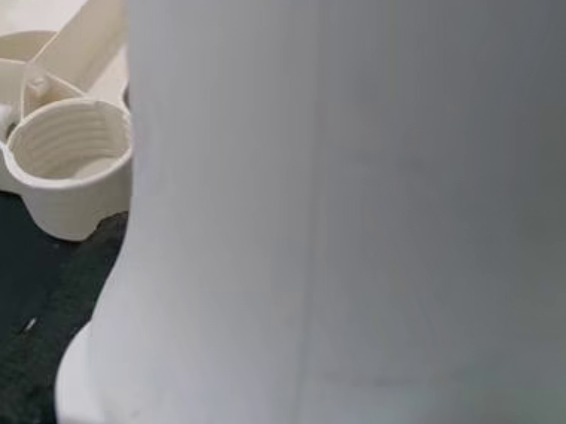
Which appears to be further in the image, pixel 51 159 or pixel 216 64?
pixel 51 159

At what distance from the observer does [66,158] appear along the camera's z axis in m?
0.257

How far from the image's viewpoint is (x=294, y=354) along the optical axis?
0.056 m

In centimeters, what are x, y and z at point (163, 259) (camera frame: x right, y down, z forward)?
(-1.3, 0.5, 6.8)

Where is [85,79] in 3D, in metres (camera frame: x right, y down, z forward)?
(-0.099, -0.067, 0.297)

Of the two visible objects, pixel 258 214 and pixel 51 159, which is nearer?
pixel 258 214

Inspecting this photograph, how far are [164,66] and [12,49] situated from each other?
26.8 centimetres

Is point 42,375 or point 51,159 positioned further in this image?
point 51,159

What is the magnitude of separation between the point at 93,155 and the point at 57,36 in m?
0.068

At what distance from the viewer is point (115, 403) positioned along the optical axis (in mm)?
68

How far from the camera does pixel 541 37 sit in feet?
0.176

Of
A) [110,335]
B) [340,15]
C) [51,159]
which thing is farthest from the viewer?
[51,159]

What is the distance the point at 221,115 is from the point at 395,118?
17mm

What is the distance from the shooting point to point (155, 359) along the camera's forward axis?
0.222ft

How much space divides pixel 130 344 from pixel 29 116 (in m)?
0.201

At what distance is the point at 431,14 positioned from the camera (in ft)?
0.171

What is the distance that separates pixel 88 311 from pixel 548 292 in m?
0.055

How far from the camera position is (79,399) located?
69mm

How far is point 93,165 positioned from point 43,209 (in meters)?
0.037

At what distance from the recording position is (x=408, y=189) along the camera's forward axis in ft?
0.189

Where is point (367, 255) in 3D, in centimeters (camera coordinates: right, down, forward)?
(0.8, 0.4, 5.7)

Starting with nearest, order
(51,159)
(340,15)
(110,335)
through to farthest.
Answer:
(340,15)
(110,335)
(51,159)

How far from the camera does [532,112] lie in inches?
2.22
